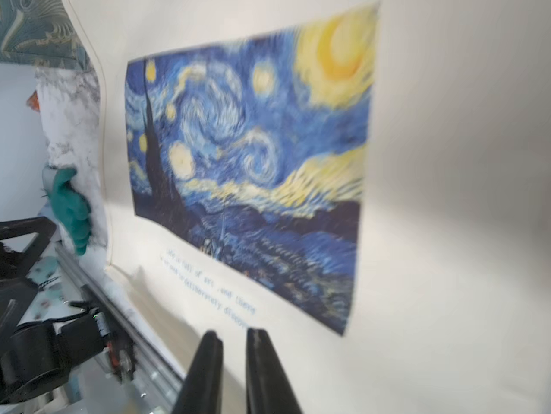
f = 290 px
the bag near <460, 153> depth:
12.4 centimetres
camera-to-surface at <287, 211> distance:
17.7 centimetres
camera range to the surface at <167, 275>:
28.9 centimetres
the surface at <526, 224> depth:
11.9 centimetres
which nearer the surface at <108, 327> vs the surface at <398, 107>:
the surface at <398, 107>
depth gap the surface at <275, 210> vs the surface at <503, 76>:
7.2 centimetres
